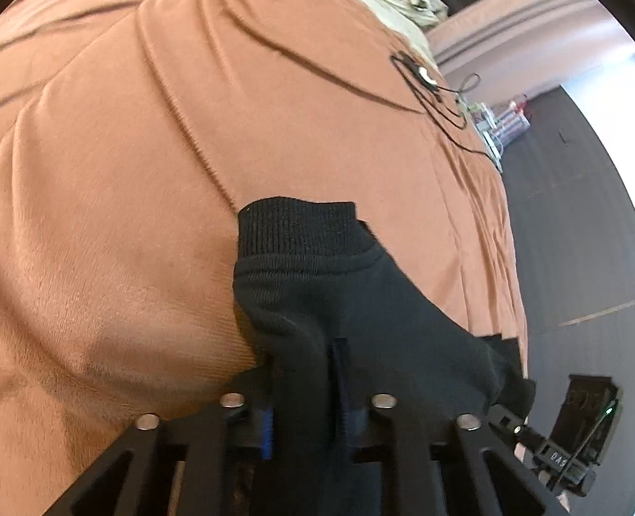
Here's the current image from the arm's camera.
Does the gap between the lens and the small black garment located at 327,285 exceed 50 mm? Answer yes or no. Yes
What's farther from the viewpoint: point 390,179 or the brown bedspread located at 111,175? Point 390,179
I want to know how far point 290,478 is from the camera. 71 mm
Say the depth of point 75,342. 62 mm
